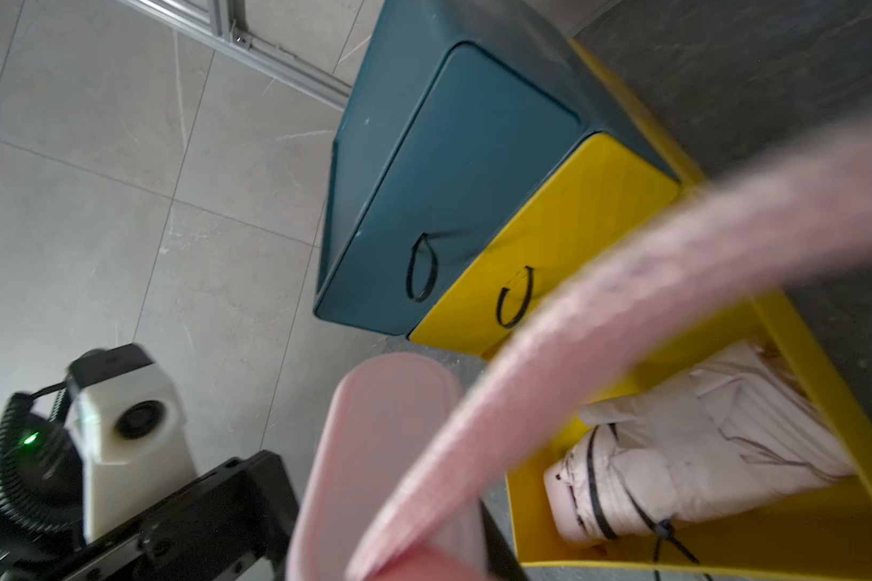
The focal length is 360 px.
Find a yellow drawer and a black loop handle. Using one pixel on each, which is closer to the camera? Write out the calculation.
Yellow drawer: pixel (603, 192), depth ≈ 18.7 cm
Black loop handle: pixel (421, 299), depth ≈ 23.4 cm
Depths: 18.7 < 23.4
Closer to the camera: yellow drawer
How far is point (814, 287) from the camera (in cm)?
19.3
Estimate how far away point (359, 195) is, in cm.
21.4
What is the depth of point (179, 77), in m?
0.63
